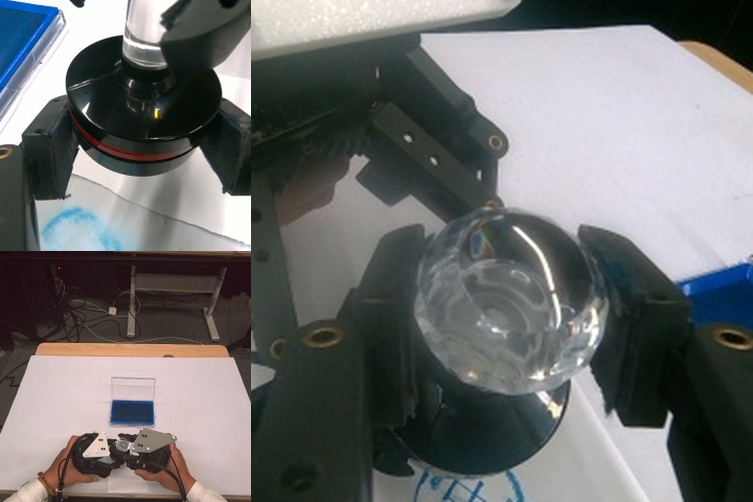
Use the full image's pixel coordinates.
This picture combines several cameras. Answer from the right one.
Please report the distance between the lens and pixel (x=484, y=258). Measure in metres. 0.086
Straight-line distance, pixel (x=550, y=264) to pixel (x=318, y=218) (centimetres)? 19.0
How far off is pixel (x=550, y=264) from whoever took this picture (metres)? 0.087
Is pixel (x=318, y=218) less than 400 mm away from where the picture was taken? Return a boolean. true
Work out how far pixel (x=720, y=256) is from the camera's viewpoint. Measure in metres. 0.286
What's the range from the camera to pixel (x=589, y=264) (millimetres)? 90
